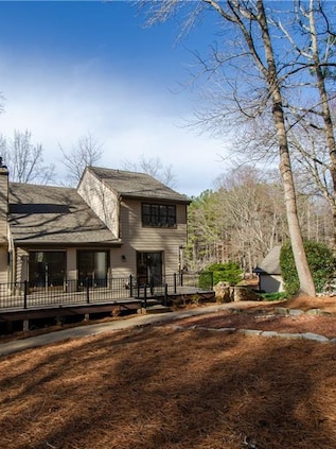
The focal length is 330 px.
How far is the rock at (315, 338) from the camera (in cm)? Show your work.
Endpoints: (302, 334), (328, 340)
True span ≈ 39.7 cm
Span in pixels = √((328 - 302)² + (340 - 334)²) = 27 px
Distance = focal length · true span / span in pixels = 330 · 39.7 / 27 = 485.2 cm
